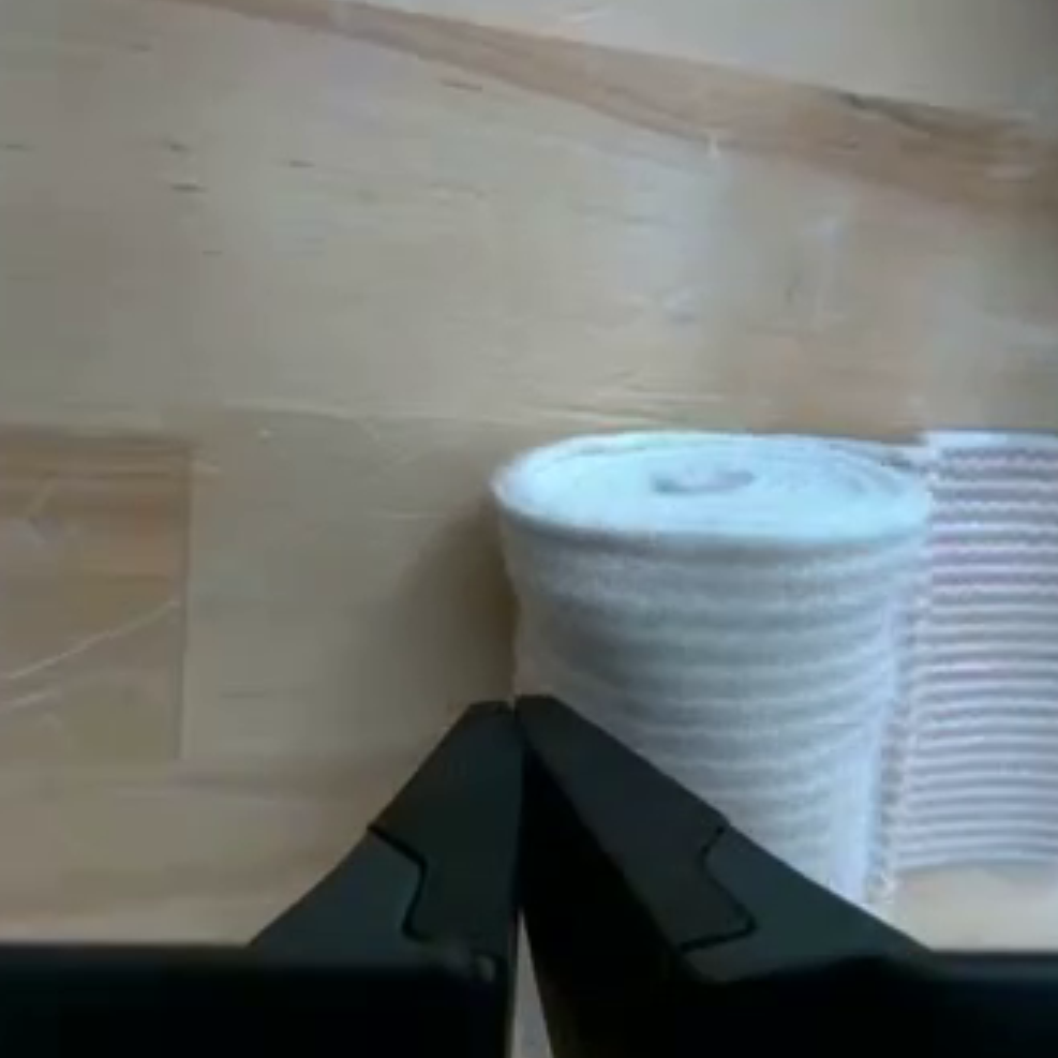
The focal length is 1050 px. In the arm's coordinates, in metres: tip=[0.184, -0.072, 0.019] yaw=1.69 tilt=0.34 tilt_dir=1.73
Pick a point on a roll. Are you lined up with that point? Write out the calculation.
Roll: at (709, 551)
Going straight down, the gripper lands at: (426, 639)
Gap right in the image ≈ 0.021 m
Gap up in the image ≈ 0.020 m
Image right, in the arm's axes = (cos(yaw), sin(yaw)) = (cos(1.69), sin(1.69)) = (-0.119, 0.993)
Image up, in the arm's axes = (-sin(yaw), cos(yaw)) = (-0.993, -0.119)
Move = gap right · image right + gap up · image up = 0.021 · (-0.119, 0.993) + 0.020 · (-0.993, -0.119) = (-0.022, 0.018) m
Target = tip + move = (0.184, -0.072) + (-0.022, 0.018) = (0.162, -0.054) m
Distance to move = √((-0.022)² + 0.018²) = 0.028 m
Lined up (within 0.02 m)? 0.028 ≥ 0.02, so no
